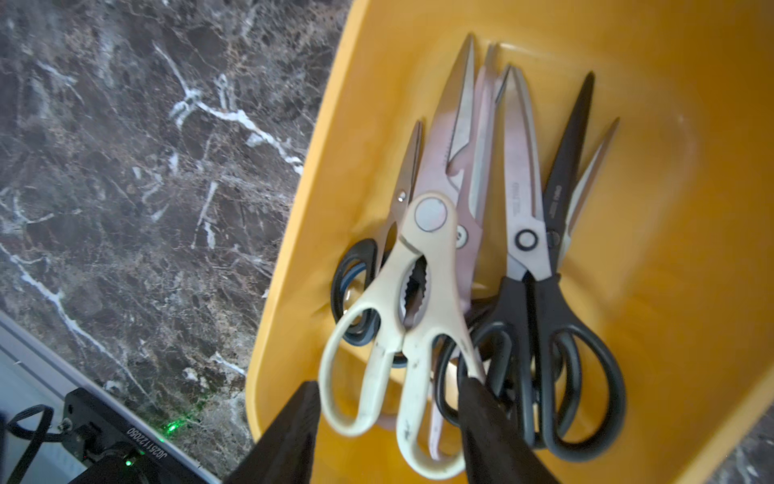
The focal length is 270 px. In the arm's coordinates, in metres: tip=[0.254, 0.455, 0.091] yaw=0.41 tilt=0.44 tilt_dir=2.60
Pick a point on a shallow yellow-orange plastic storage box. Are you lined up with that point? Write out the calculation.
Shallow yellow-orange plastic storage box: pixel (667, 269)
Spot straight below the gripper: (400, 359)
Gap right in the picture ≈ 0.116 m
Gap up in the picture ≈ 0.036 m
Picture right, in the arm's axes = (cos(yaw), sin(yaw)) = (cos(0.41), sin(0.41)) = (0.917, 0.399)
Picture up, in the arm's axes = (-sin(yaw), cos(yaw)) = (-0.399, 0.917)
Move = gap right × picture right + gap up × picture up = 0.116 × (0.917, 0.399) + 0.036 × (-0.399, 0.917) = (0.092, 0.079) m
Goal = tip + move = (0.254, 0.455) + (0.092, 0.079) = (0.346, 0.534) m
Distance to move = √(0.092² + 0.079²) = 0.121 m
Lined up (within 0.02 m)? 0.121 ≥ 0.02, so no
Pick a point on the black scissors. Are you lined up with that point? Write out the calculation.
Black scissors: pixel (528, 323)
Spot straight below the gripper: (400, 359)
Gap right in the picture ≈ 0.054 m
Gap up in the picture ≈ 0.013 m
Picture right, in the arm's axes = (cos(yaw), sin(yaw)) = (cos(0.41), sin(0.41)) = (0.917, 0.399)
Picture up, in the arm's axes = (-sin(yaw), cos(yaw)) = (-0.399, 0.917)
Move = gap right × picture right + gap up × picture up = 0.054 × (0.917, 0.399) + 0.013 × (-0.399, 0.917) = (0.044, 0.033) m
Goal = tip + move = (0.254, 0.455) + (0.044, 0.033) = (0.298, 0.488) m
Distance to move = √(0.044² + 0.033²) = 0.055 m
Lined up (within 0.02 m)? 0.055 ≥ 0.02, so no
